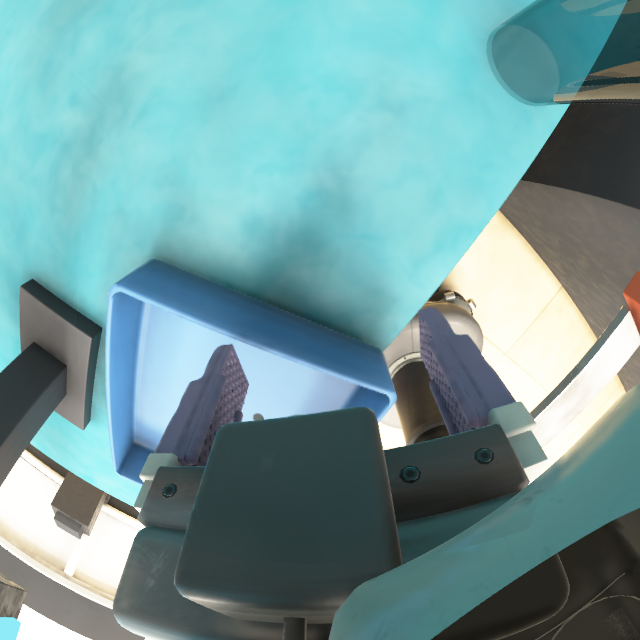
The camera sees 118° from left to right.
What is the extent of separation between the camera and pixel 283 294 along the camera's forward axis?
22.1 cm

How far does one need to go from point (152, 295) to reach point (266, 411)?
152 millimetres

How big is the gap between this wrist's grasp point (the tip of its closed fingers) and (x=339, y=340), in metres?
0.063

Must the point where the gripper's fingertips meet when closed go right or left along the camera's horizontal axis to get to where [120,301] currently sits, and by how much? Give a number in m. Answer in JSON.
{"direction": "left", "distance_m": 0.135}

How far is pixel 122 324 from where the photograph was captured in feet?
0.620

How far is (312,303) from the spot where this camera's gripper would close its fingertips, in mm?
73

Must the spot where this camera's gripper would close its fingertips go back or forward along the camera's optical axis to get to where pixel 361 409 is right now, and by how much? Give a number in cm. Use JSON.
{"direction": "back", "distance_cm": 10.4}

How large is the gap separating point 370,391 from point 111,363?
0.196m

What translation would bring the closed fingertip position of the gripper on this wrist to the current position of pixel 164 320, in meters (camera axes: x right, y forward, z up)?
(-0.128, 0.067, 0.015)

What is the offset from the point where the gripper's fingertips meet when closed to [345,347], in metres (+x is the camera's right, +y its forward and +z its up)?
(0.014, 0.058, -0.004)

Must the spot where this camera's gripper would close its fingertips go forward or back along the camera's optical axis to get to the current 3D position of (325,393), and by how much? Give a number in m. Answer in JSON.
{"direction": "forward", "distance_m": 0.101}

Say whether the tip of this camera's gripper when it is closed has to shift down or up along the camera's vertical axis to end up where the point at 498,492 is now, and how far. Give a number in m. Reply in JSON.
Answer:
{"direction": "down", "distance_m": 0.020}

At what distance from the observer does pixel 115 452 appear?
0.793ft

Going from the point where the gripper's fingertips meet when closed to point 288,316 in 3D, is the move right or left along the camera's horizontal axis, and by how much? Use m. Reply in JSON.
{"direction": "left", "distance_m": 0.026}

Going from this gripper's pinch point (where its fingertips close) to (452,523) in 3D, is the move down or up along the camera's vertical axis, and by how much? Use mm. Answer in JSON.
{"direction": "down", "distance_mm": 24}

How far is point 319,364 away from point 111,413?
0.185 m

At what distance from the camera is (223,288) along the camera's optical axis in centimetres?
20.9

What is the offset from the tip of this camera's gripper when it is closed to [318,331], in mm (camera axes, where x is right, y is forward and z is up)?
(-5, 60, 7)

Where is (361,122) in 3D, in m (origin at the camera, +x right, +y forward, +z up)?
(0.026, 0.165, 0.123)

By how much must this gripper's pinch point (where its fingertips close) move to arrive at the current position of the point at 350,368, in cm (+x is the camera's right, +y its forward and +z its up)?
(1.5, 3.8, -1.6)
